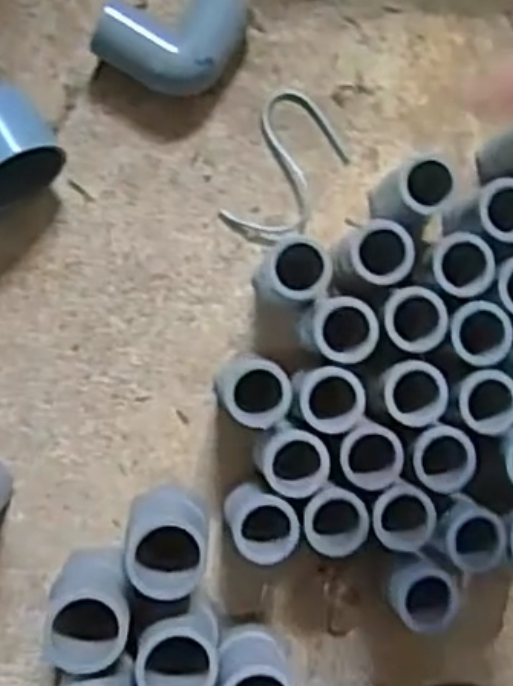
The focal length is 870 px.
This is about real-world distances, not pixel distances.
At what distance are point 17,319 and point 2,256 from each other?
0.100 ft

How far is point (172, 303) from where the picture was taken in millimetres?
419

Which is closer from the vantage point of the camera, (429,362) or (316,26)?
(429,362)

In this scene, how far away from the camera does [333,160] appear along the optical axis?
0.42m

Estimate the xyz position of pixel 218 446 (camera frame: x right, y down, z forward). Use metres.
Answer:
(-0.018, 0.049, 0.422)

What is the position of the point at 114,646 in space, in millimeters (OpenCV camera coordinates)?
(-58, 124, 365)

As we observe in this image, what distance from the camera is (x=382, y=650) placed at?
1.416ft

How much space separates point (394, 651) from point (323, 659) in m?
0.04

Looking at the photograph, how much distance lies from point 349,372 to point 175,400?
0.300 feet

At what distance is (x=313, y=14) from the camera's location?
16.70 inches

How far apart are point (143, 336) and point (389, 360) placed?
120mm

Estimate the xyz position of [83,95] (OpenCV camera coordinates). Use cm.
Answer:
(-8.3, -11.9, 41.8)

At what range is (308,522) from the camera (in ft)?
1.23

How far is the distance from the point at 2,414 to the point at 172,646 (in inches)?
5.30

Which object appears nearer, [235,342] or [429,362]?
[429,362]

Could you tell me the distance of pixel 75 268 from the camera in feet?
1.37

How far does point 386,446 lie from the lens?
0.38 m

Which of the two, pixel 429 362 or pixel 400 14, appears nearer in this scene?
pixel 429 362

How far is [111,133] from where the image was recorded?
41.8 centimetres

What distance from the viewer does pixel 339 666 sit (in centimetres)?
43.0

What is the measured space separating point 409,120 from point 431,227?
56mm
